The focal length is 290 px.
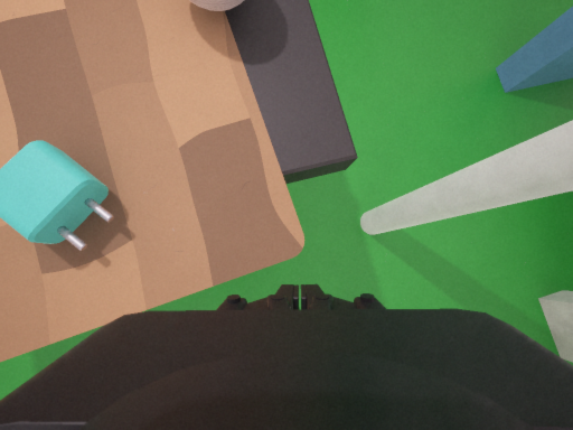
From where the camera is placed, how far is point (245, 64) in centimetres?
18.9

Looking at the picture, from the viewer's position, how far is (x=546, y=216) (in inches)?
45.45

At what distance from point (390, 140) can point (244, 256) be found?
110.5cm

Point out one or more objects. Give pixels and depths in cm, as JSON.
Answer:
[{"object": "plug", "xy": [48, 195], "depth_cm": 13.9}]

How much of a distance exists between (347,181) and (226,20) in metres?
0.939

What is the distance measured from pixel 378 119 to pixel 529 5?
951 millimetres

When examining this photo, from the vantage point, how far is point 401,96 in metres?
1.172

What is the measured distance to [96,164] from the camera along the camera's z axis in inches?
6.65

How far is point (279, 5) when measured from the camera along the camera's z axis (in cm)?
19.9

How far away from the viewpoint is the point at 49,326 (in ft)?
0.503

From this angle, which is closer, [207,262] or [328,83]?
[207,262]

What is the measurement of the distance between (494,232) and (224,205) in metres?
1.270

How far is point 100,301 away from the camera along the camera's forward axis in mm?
158

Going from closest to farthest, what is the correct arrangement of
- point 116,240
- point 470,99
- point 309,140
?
1. point 116,240
2. point 309,140
3. point 470,99

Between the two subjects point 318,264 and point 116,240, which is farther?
point 318,264

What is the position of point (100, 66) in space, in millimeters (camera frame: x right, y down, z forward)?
(-115, -91, 178)

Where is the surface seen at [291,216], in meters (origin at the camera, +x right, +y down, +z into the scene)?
(0.003, 0.001, 0.176)

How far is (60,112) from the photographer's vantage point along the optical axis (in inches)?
6.75
